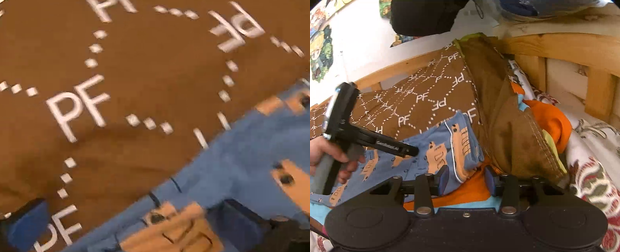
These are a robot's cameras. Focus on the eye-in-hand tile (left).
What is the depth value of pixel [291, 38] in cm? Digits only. 16.8
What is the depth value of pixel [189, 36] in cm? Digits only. 16.8
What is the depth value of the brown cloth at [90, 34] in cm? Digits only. 16.6
